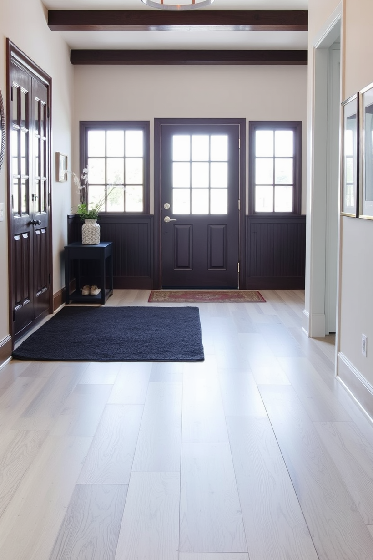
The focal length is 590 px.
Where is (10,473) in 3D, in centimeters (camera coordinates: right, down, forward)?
(-73, 80, 245)

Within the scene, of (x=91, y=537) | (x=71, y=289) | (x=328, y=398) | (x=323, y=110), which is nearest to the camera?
(x=91, y=537)

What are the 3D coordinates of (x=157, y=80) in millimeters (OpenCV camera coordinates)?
(-364, -2474, 7204)

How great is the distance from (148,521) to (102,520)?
0.54 ft

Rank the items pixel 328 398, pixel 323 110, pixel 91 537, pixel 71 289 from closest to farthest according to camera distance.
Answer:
pixel 91 537
pixel 328 398
pixel 323 110
pixel 71 289

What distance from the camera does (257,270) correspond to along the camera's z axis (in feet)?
24.4

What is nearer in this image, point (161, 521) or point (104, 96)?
point (161, 521)

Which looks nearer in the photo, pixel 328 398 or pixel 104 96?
pixel 328 398

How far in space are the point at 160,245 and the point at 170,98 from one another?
1824 millimetres

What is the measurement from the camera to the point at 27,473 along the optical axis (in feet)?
8.05

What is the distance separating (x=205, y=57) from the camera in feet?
22.4

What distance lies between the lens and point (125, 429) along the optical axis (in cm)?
292

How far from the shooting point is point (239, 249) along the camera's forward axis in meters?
7.41

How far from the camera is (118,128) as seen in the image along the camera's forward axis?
7.29m

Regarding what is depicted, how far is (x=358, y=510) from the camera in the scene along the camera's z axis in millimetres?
2179

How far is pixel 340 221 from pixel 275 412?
1.36 m

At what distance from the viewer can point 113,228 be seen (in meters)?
7.37

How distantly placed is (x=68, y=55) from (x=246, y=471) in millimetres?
5668

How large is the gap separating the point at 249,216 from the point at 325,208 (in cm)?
250

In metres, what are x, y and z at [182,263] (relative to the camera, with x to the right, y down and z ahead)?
(-0.06, -0.21, 7.43)

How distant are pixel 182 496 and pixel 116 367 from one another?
181 centimetres

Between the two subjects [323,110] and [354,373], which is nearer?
[354,373]

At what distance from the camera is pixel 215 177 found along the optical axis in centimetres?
735
